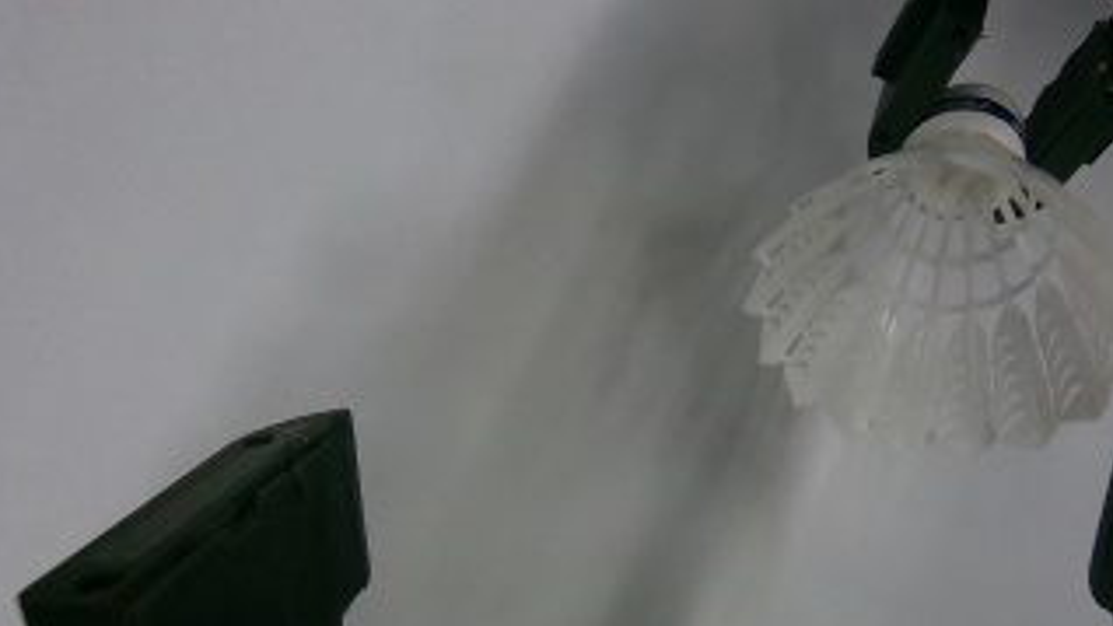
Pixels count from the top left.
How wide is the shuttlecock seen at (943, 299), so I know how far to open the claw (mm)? 59 mm
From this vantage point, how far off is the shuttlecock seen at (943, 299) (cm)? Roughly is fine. 15 cm
